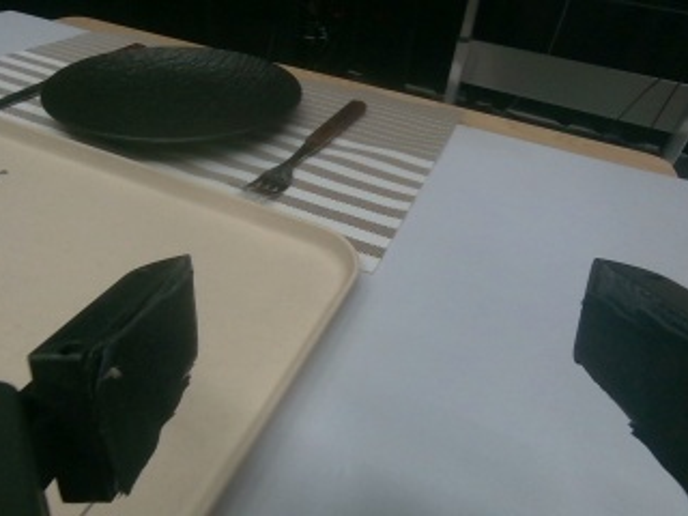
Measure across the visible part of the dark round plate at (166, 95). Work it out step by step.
Physical size ≈ 20.3 cm
Opposite edges: (41, 94), (299, 94)
Apparent size = 299 − 41 = 258 px
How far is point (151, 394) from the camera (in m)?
0.075
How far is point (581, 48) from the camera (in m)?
1.660
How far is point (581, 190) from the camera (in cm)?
36.7
